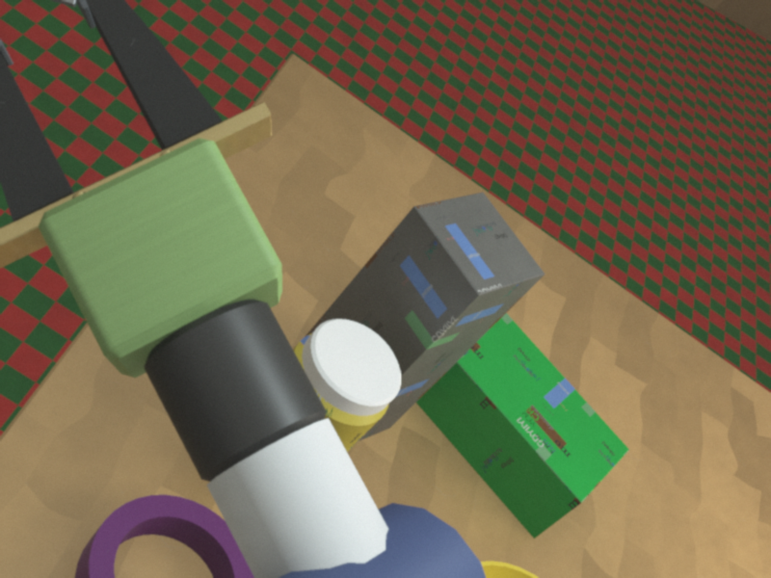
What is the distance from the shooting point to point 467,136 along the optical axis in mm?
2508

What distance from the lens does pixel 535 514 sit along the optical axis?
0.863 metres

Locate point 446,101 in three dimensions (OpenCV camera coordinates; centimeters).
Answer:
(13.9, -42.5, 255.1)

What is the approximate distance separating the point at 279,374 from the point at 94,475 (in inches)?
13.83

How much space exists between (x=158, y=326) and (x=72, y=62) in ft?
5.514

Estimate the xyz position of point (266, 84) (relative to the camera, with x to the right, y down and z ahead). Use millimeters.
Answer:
(-234, -403, 2217)

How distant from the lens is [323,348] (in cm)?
67.5

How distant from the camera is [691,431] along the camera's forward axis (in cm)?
107.8

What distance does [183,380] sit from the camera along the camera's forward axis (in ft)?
1.268

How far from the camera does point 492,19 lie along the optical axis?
2.938m

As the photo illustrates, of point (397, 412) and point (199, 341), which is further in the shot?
point (397, 412)

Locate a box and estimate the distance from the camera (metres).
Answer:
[437, 290], 0.708 metres

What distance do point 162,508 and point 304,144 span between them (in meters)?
0.438

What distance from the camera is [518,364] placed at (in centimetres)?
89.6

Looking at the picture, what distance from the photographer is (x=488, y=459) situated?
872 millimetres

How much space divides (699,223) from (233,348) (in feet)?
8.590

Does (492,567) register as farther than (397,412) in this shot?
No

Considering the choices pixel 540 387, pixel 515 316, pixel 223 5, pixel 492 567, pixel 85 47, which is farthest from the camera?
pixel 223 5
